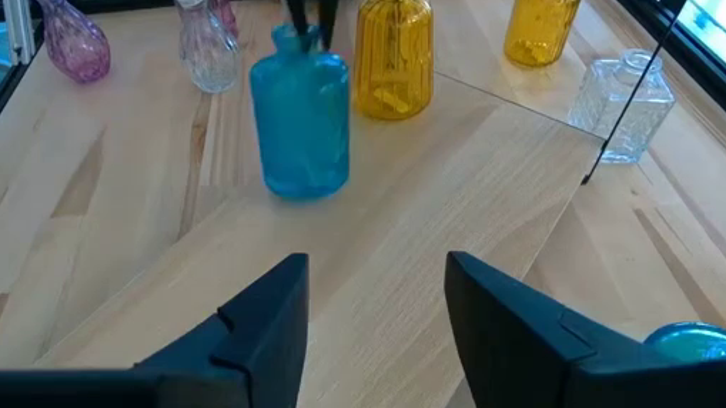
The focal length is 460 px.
Please estimate how far point (283, 167) lies from point (87, 204). Report lengths in cm.
=> 20.0
Please estimate how far point (243, 153) lies from point (141, 52). Report lengths in cm.
=> 23.2
Please estimate how far point (244, 160) lies from point (59, 96). Report lengths in cm.
=> 24.5
Of point (283, 167) and point (87, 204), which sits deeper in the scene?
=> point (87, 204)
